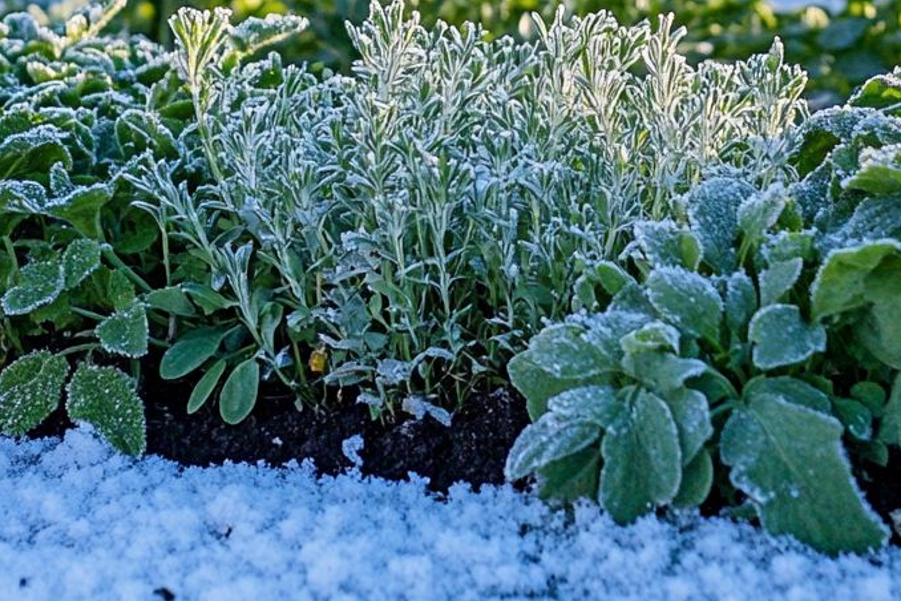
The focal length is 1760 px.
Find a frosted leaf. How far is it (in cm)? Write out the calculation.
Pixel: (796, 472)
Opposite edges: (742, 404), (863, 551)
Apparent size = √((863 − 742)² + (551 − 404)²) = 190 px
Actual size ≈ 9.3 cm
Distance from the camera = focal length × actual size ÷ apparent size = 1760 × 9.3 ÷ 190 = 86.1 cm
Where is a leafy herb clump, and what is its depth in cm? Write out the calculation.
Pixel: (425, 197)
Opposite edges: (150, 299), (799, 79)
Apparent size = √((799 − 150)² + (299 − 79)²) = 685 px
Actual size ≈ 39.1 cm
Distance from the camera = focal length × actual size ÷ apparent size = 1760 × 39.1 ÷ 685 = 100.5 cm
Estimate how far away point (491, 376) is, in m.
1.028
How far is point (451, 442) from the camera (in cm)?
97.9
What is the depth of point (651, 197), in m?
1.042
